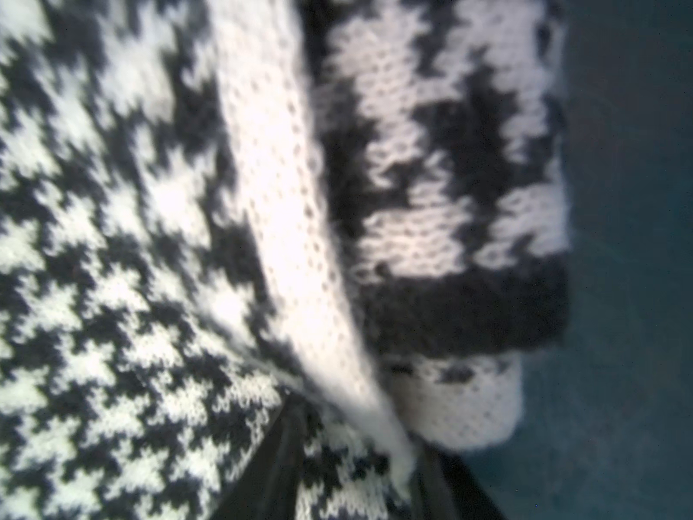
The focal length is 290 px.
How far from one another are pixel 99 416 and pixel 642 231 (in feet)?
0.588

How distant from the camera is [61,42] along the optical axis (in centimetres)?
7.0

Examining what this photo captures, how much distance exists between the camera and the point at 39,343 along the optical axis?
9.1 cm

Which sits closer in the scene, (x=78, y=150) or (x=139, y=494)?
(x=78, y=150)

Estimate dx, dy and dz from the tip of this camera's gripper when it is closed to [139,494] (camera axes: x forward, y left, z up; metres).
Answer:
(0.002, 0.069, -0.024)

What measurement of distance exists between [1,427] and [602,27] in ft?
0.732

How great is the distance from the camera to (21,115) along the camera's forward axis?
0.078 metres

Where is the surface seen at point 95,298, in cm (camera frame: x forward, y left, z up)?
(8.9, 7.7, -1.1)

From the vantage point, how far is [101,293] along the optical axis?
8.9 centimetres

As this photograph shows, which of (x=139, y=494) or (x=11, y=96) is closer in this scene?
(x=11, y=96)

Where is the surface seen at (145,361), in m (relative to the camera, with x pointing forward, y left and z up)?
(0.092, 0.063, -0.030)

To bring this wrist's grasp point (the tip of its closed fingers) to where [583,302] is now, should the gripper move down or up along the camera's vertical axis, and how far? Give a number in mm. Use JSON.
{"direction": "up", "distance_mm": 35}

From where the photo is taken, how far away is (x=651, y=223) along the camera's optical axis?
3.46 inches

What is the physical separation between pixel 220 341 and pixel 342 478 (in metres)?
0.056

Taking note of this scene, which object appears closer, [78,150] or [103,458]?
[78,150]

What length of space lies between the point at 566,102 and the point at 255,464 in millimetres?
129

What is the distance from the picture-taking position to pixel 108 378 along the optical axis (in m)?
0.094

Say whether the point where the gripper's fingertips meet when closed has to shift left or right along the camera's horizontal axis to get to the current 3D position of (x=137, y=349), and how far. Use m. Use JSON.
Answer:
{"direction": "left", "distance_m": 0.066}

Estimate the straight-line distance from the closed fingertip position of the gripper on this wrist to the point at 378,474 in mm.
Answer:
19

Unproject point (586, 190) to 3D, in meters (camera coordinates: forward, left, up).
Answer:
(0.090, -0.075, 0.020)

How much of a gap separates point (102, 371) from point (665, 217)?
179mm

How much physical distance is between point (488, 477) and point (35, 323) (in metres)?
0.151

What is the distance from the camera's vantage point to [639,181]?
3.44 inches

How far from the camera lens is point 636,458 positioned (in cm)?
9.2

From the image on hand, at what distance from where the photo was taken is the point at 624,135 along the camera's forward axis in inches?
3.44
